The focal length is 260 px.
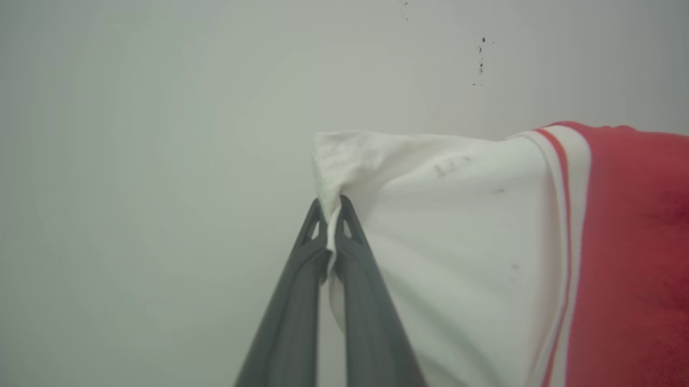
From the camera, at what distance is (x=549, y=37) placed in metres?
0.361

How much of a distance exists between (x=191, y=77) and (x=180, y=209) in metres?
0.187

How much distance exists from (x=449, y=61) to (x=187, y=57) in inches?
14.09

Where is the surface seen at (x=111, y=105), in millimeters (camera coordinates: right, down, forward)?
(-303, -106, 334)

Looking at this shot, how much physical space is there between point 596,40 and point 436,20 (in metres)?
0.243

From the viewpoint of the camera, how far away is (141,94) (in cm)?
33.8

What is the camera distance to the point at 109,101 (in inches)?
13.10

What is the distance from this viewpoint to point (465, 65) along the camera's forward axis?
37.4 centimetres

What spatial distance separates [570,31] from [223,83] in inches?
19.64

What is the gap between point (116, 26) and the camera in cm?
31.6

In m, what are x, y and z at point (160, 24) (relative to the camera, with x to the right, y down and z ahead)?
(-0.233, -0.207, 0.325)

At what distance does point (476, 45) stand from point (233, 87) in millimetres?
345

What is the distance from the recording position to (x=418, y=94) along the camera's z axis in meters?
0.381

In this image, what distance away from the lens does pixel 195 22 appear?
1.088 feet

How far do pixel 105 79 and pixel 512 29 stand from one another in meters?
0.555

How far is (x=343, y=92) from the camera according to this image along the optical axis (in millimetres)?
374

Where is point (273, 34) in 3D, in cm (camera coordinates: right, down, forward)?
(-9.1, -20.3, 34.8)

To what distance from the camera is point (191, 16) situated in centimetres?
33.0
